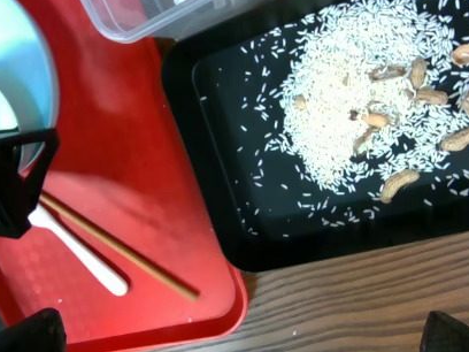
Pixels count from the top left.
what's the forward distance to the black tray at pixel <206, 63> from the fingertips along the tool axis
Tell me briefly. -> The black tray at pixel <206, 63> is 24.6 cm ahead.
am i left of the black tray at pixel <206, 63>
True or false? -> False
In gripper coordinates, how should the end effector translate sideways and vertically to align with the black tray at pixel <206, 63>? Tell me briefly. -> You'd move 3.1 cm to the left and 4.0 cm up.
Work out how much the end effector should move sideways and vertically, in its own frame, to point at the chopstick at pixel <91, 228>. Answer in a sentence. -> Move the gripper 15.3 cm to the left and 11.7 cm down.
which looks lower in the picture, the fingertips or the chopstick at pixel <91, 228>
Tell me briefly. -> In the picture, the fingertips appear lower than the chopstick at pixel <91, 228>.
